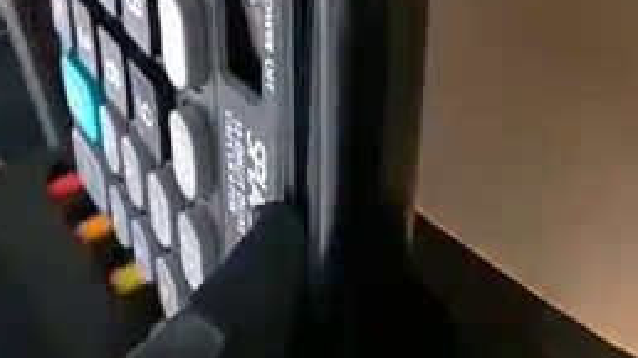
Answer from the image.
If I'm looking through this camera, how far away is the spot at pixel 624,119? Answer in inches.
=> Its depth is about 4.9 inches.
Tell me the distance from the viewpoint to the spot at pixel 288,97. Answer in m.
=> 0.092 meters from the camera.
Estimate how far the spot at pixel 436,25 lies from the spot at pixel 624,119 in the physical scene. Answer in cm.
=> About 4.0 centimeters apart.
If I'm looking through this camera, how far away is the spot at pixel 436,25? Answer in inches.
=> Depth: 5.9 inches.
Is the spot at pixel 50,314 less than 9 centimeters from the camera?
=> no
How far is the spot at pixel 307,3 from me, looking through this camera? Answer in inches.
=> About 3.2 inches.
